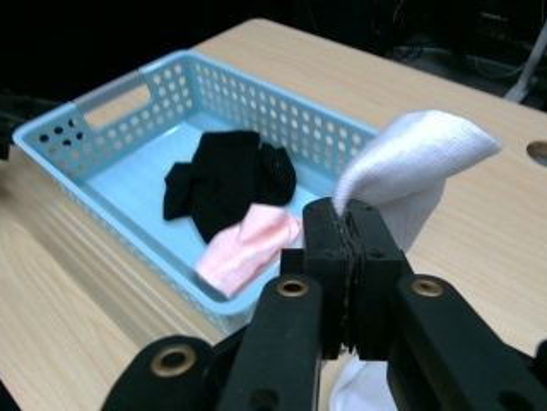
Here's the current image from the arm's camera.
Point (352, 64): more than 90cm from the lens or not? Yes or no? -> no
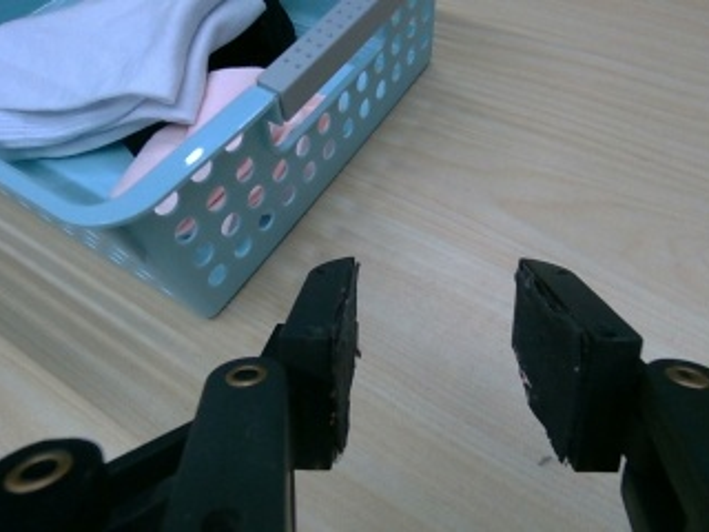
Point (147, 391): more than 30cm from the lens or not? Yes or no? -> no
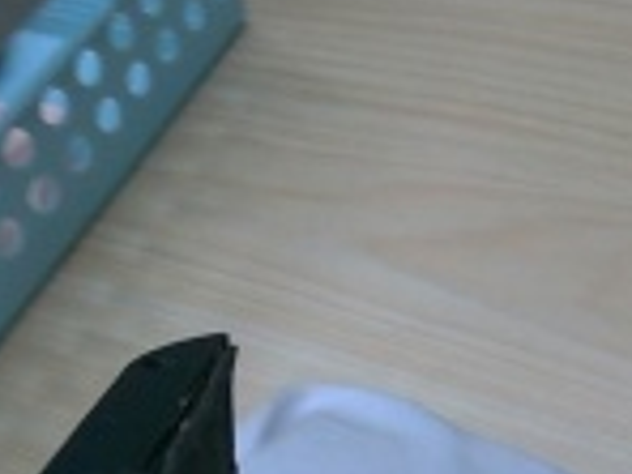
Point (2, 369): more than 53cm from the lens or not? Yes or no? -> no
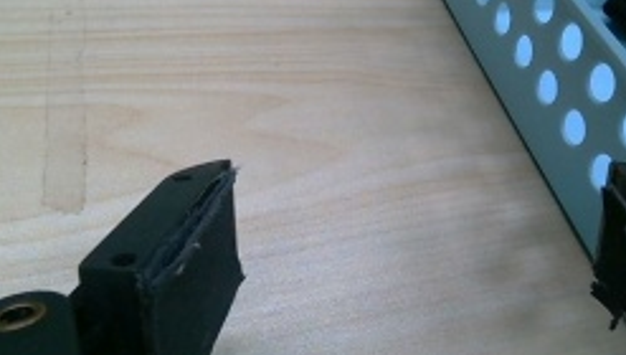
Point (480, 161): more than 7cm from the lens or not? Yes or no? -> yes
